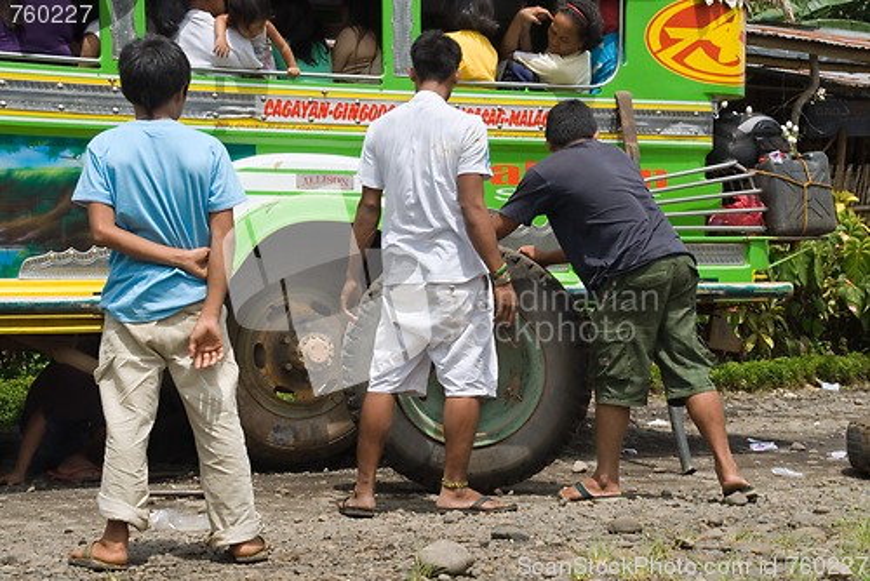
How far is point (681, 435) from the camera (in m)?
13.867
